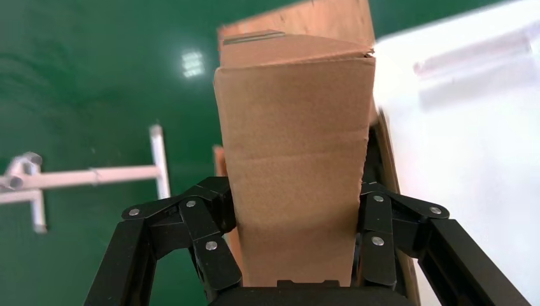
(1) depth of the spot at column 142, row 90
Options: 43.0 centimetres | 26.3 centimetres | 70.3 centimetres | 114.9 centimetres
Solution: 70.3 centimetres
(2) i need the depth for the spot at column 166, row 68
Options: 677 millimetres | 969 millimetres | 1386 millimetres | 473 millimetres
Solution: 677 millimetres
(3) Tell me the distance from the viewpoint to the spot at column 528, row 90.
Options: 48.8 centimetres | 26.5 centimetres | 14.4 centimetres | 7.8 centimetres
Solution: 48.8 centimetres
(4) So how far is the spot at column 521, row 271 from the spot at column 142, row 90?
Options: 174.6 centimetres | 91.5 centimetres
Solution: 91.5 centimetres
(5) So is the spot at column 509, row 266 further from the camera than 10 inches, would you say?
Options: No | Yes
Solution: Yes
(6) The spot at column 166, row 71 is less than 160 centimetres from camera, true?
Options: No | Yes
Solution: Yes
